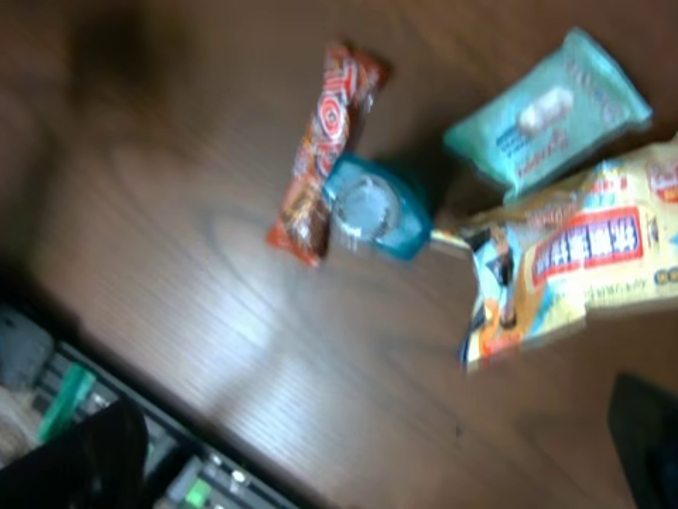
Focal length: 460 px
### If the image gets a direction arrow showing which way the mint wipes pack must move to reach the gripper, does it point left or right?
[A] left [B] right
[A] left

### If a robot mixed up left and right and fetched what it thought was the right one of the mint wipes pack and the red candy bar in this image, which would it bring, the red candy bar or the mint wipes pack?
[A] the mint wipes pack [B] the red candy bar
[B] the red candy bar

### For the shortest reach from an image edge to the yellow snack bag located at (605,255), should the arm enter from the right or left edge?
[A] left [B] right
[B] right

